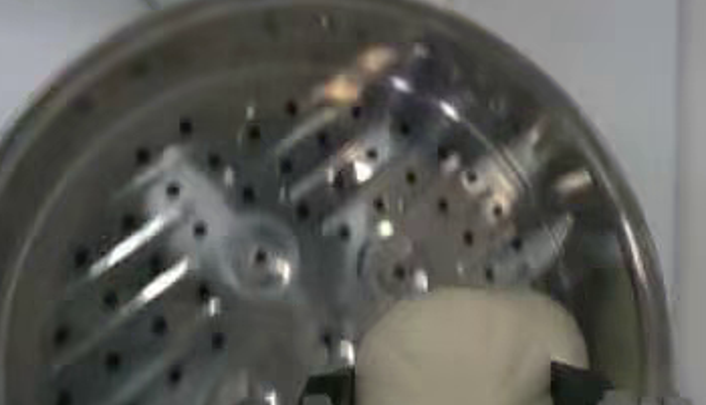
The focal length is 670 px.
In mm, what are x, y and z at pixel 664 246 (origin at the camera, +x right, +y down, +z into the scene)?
(273, 39, 553)

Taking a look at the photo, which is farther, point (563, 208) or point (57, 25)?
point (57, 25)

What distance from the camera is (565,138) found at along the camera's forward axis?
321 millimetres

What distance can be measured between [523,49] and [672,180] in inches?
7.08

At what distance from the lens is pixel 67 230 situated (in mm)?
313

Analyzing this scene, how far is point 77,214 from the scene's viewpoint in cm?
31.6

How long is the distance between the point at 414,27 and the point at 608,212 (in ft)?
0.427

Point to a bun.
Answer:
[452,367]

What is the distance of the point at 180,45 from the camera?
292 millimetres

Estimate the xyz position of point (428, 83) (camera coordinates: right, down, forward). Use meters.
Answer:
(0.041, -0.062, 0.349)

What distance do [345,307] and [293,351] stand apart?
0.110ft

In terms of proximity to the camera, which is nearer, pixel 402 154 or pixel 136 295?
pixel 136 295

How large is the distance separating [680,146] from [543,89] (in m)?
0.339

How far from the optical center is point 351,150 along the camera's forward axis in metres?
0.356

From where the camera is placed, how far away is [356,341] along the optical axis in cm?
32.9

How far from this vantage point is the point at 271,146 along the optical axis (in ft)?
1.139

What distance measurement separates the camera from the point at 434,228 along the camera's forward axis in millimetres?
353

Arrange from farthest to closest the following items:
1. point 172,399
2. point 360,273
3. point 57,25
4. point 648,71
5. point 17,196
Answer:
point 648,71 → point 57,25 → point 360,273 → point 172,399 → point 17,196
